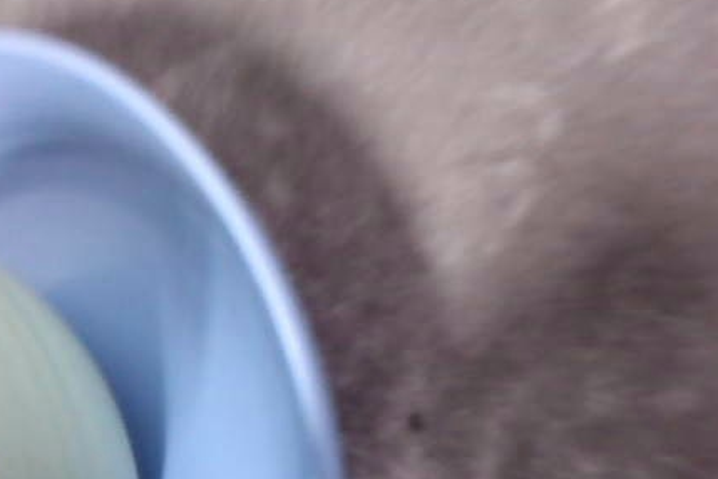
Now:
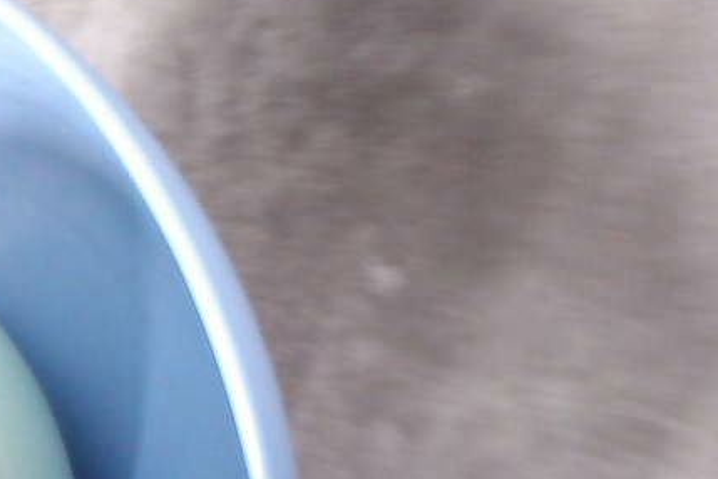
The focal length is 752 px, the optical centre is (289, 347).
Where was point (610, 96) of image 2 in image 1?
out of view
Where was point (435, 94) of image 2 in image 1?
out of view
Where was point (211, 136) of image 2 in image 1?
out of view
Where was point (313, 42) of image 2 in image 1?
out of view
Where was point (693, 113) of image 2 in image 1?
out of view
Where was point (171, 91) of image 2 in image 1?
out of view
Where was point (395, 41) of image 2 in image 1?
out of view
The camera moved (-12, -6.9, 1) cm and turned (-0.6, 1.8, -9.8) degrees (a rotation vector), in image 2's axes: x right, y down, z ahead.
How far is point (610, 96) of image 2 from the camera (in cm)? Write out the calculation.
Same point in image 1: out of view, so can't triangulate
Estimated depth ~ 17.0 cm
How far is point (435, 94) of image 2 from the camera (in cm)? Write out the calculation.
Same point in image 1: out of view, so can't triangulate
Estimated depth ~ 19.2 cm
